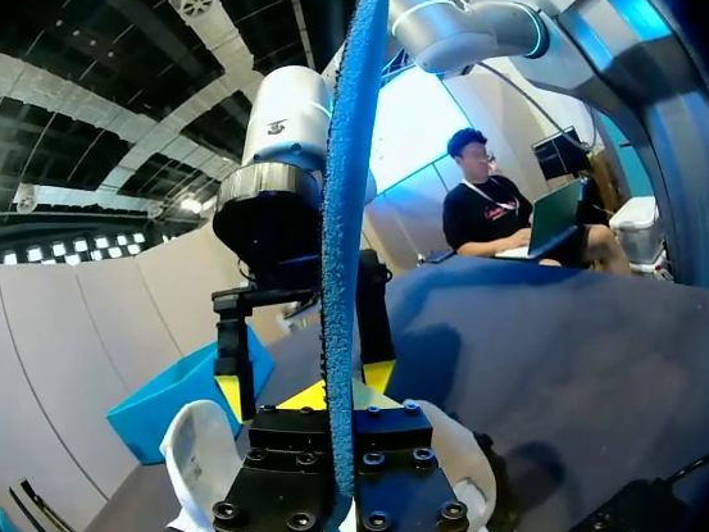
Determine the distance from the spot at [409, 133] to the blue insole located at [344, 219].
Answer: Around 1.90 m.
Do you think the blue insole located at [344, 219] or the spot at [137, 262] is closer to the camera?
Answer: The blue insole located at [344, 219].
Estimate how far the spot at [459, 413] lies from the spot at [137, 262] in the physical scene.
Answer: Around 2.71 m.
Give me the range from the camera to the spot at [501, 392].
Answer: Around 0.22 m.
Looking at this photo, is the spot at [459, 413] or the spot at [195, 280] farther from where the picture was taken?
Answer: The spot at [195, 280].
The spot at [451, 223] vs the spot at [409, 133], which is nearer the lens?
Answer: The spot at [451, 223].
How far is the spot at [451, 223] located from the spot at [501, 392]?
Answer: Around 1.19 m.
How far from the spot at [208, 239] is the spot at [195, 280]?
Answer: Around 0.46 m.
